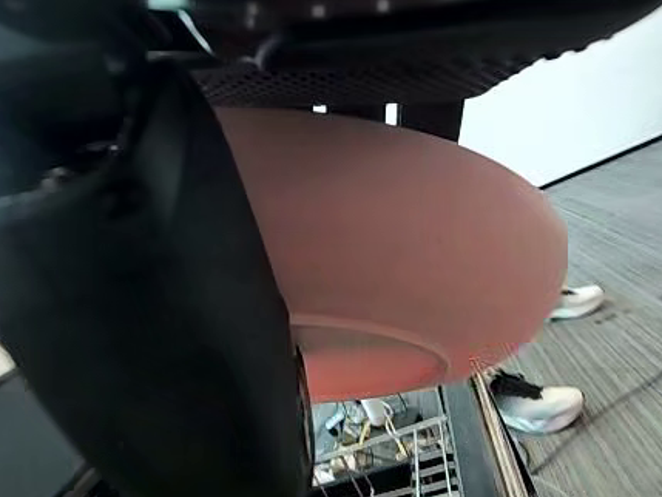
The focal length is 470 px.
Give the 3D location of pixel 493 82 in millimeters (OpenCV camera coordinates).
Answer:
(27, -28, 76)

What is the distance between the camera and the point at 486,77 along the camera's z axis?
69 mm

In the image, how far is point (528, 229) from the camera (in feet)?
0.345

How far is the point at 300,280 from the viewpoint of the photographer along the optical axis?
0.248 ft

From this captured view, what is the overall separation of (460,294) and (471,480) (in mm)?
188

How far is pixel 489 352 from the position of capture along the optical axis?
0.115 m

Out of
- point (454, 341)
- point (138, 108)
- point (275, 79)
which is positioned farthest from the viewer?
point (454, 341)

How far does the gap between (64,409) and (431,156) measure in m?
0.069

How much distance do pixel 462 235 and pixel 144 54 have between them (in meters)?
0.058

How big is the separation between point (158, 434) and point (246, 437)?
1.2 cm

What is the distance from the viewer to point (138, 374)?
5.8 centimetres

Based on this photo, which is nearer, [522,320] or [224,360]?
[224,360]

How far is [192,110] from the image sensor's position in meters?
0.055

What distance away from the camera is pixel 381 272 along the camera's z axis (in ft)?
0.259

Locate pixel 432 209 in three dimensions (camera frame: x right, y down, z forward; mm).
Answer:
(17, -7, 80)

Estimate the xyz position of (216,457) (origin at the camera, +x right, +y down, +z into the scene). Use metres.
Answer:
(-0.016, 0.028, 0.065)

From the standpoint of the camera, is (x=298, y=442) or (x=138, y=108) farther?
(x=298, y=442)

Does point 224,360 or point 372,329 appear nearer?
point 224,360

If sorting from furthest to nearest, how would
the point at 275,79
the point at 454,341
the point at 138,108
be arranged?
the point at 454,341, the point at 275,79, the point at 138,108

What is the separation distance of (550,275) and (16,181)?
0.111m

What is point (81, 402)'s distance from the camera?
6.2 centimetres

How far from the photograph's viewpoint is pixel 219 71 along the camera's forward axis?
2.83 inches
